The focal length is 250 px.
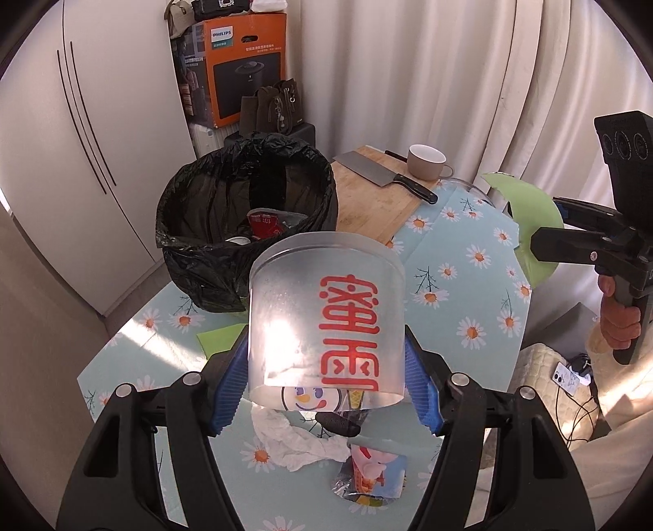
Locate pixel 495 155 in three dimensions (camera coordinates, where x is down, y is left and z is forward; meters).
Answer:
(-0.393, -0.610, 0.689)

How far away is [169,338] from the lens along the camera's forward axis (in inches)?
13.65

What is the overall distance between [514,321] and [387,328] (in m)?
0.463

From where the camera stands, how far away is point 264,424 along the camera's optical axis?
0.873ft

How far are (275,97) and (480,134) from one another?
0.796 meters

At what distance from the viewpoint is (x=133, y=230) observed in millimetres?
1047

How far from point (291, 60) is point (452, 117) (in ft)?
2.669

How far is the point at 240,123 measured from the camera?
36.61 inches

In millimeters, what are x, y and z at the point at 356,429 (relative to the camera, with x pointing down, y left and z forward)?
(179, -33, 232)

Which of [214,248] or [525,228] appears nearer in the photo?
[525,228]

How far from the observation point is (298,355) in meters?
0.068

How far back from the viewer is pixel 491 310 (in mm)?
391

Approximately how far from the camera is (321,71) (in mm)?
881

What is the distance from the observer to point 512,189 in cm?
10.3

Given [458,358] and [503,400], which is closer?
[503,400]

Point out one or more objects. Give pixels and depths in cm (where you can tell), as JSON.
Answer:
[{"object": "clear plastic cup", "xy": [327, 323]}, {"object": "green scrap", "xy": [216, 339], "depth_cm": 32.8}, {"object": "coloured wrapper", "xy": [372, 478], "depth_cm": 21.9}, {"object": "green tube", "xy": [527, 204], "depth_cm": 9.8}, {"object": "orange box", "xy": [237, 65], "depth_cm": 77.1}, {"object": "black-lined trash bin", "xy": [245, 213], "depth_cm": 45.8}]

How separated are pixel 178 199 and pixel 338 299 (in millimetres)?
347

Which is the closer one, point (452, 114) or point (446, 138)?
point (452, 114)
